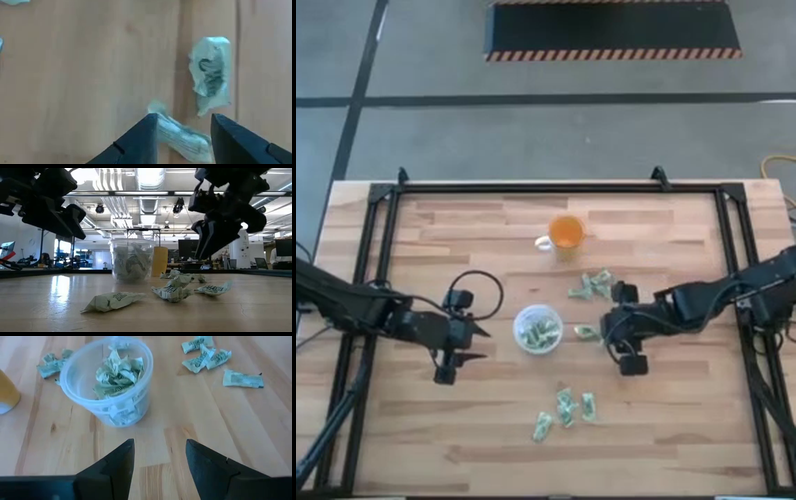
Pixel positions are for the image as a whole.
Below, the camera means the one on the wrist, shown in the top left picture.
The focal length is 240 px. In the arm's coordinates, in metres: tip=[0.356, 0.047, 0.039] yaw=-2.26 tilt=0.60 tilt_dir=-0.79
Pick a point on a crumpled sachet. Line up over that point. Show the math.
Crumpled sachet: at (180, 137)
Going straight down, the gripper lands at: (179, 131)
Offset right in the picture ~ 0.000 m
Offset up in the picture ~ -0.004 m
Picture right, in the arm's axes = (cos(yaw), sin(yaw)) = (cos(-2.26), sin(-2.26)) = (-0.636, -0.772)
Picture up, in the arm's axes = (-sin(yaw), cos(yaw)) = (0.772, -0.636)
Move = offset right * picture right + offset up * picture up = 0.000 * (-0.636, -0.772) + (-0.004) * (0.772, -0.636) = (-0.003, 0.003) m
Goal = tip + move = (0.356, 0.047) + (-0.003, 0.003) = (0.353, 0.050) m
Distance to move = sqrt((-0.003)**2 + 0.003**2) = 0.004 m
Lined up already (within 0.02 m)? 0.004 < 0.02, so yes
